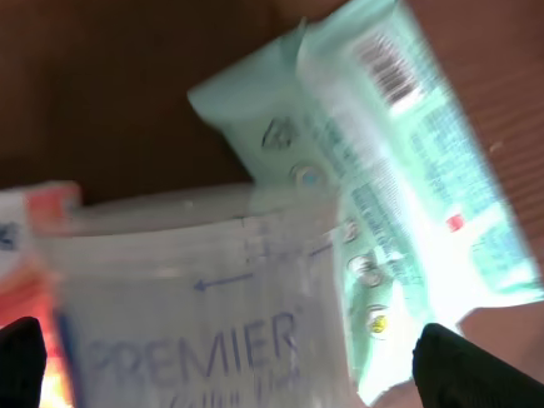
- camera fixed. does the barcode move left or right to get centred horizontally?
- Left
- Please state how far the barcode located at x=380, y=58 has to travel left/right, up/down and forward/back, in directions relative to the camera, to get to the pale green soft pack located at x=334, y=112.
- 2 centimeters to the left, 2 centimeters down and 1 centimeter back
